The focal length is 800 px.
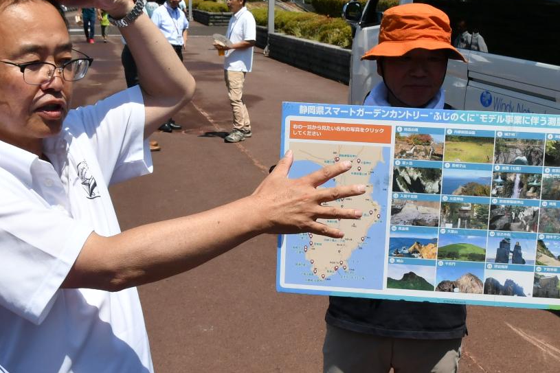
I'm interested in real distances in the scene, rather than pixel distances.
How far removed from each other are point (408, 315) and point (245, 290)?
333 cm

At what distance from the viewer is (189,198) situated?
8423mm

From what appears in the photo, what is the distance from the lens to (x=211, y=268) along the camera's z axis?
6455 mm

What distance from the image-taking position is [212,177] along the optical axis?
30.3 feet

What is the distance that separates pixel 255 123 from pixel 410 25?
32.2 ft

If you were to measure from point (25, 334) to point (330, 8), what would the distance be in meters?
32.5

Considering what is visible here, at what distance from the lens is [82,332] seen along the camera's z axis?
1.82 metres

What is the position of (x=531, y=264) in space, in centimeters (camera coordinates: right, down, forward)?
(84, 26, 267)

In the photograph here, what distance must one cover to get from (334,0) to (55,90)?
1254 inches

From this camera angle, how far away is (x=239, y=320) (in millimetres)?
5460

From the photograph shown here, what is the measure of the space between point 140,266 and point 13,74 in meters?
0.57

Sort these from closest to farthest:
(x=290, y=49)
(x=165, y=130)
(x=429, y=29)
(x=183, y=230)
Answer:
(x=183, y=230), (x=429, y=29), (x=165, y=130), (x=290, y=49)

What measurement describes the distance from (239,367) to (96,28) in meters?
31.3

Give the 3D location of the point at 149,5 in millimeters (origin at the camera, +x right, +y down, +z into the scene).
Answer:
(-1630, -2264, 10057)

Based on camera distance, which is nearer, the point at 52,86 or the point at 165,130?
the point at 52,86

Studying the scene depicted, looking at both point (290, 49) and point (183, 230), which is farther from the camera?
point (290, 49)

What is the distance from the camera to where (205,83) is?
1800cm

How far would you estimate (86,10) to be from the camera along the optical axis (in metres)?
32.2

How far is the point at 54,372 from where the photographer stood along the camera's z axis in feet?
5.87

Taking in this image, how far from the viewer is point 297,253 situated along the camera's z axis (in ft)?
8.47

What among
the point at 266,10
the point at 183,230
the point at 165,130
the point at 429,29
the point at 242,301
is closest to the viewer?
the point at 183,230

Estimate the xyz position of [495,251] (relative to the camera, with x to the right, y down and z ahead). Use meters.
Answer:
(0.72, 0.21, 2.67)

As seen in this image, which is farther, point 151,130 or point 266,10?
point 266,10
